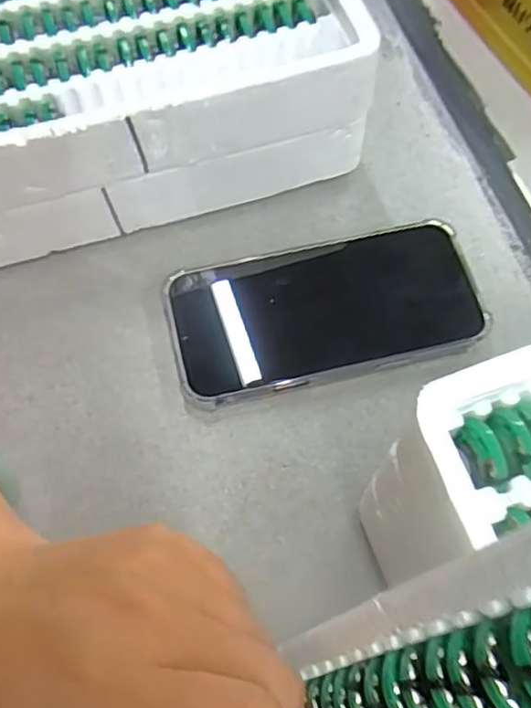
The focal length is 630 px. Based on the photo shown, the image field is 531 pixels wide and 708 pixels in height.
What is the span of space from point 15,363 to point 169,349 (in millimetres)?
79

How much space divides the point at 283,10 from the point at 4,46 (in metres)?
0.143

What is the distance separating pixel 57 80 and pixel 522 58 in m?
0.290

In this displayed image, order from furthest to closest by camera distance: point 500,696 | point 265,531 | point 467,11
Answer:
point 467,11, point 265,531, point 500,696

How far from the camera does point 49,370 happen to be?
334mm

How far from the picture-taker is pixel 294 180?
1.236ft

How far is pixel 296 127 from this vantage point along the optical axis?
13.45 inches

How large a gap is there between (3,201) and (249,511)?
0.191 meters

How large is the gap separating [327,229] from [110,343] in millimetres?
140

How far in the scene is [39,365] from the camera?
334mm

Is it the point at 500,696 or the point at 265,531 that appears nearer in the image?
the point at 500,696

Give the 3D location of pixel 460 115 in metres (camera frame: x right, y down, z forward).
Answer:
(0.128, -0.154, 0.428)

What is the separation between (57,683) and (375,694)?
8.4cm

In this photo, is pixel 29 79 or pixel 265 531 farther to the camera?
pixel 29 79

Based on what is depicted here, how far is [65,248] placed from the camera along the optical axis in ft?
1.190

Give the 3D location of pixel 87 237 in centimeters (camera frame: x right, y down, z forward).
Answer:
(-9.8, -6.2, 36.3)

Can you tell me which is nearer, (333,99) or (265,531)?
(265,531)

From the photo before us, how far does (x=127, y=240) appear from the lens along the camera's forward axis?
1.221 feet

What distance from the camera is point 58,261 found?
1.202 ft

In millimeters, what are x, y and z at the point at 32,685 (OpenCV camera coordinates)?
(-53, 75, 139)

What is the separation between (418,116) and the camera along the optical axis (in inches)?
16.66

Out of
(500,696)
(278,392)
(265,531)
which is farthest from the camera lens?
(278,392)

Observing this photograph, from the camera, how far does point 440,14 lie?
0.466 meters
